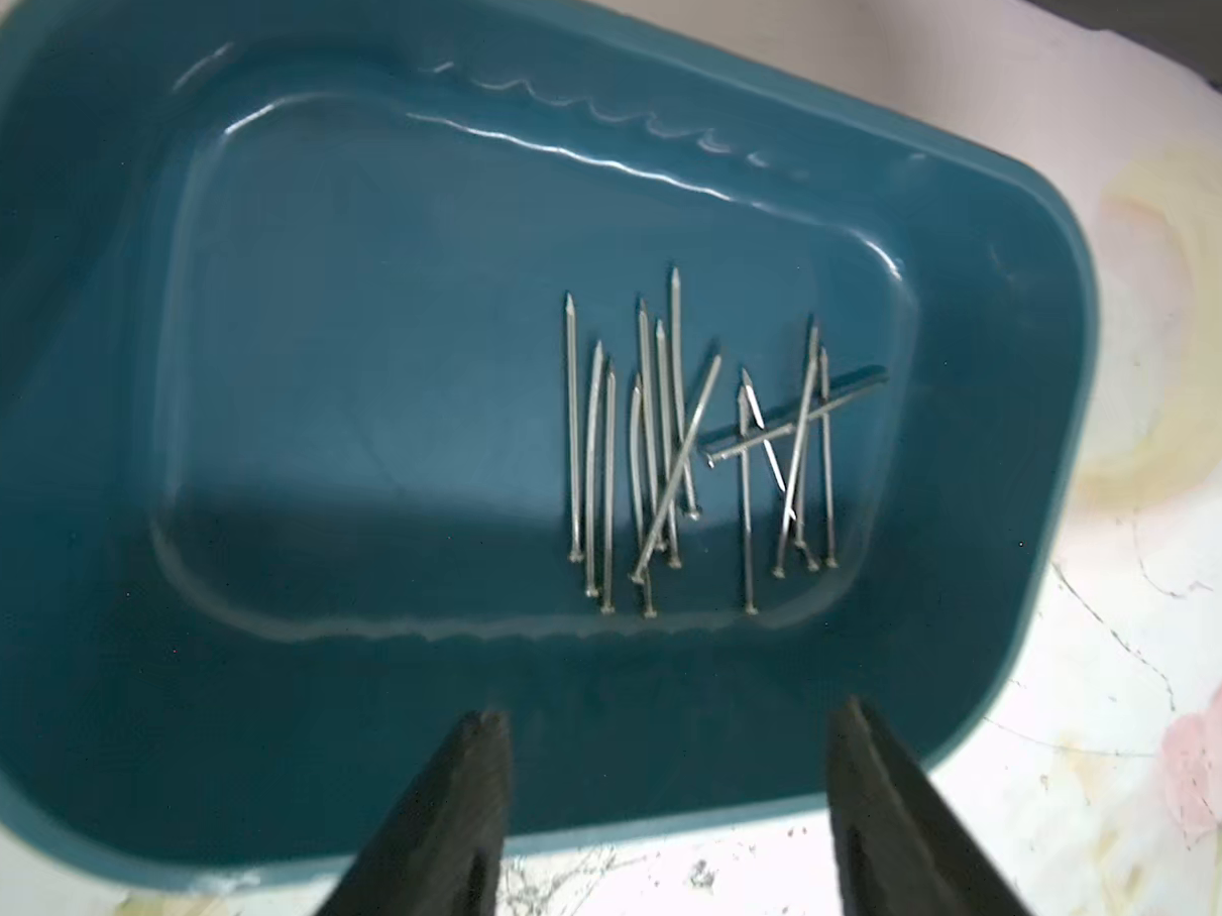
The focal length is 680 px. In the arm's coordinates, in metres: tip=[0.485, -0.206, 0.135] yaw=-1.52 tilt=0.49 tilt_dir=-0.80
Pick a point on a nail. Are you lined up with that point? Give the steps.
Nail: at (797, 451)
Where the gripper would land: (524, 491)
Gap right in the picture ~ 0.089 m
Gap up in the picture ~ 0.002 m
Picture right, in the arm's axes = (cos(yaw), sin(yaw)) = (cos(-1.52), sin(-1.52)) = (0.051, -0.999)
Picture up, in the arm's axes = (-sin(yaw), cos(yaw)) = (0.999, 0.051)
Move = gap right * picture right + gap up * picture up = 0.089 * (0.051, -0.999) + 0.002 * (0.999, 0.051) = (0.007, -0.089) m
Target = tip + move = (0.485, -0.206) + (0.007, -0.089) = (0.492, -0.295) m
Length of the move = sqrt(0.007**2 + (-0.089)**2) = 0.089 m
Lined up (within 0.02 m)? 0.089 >= 0.02, so no
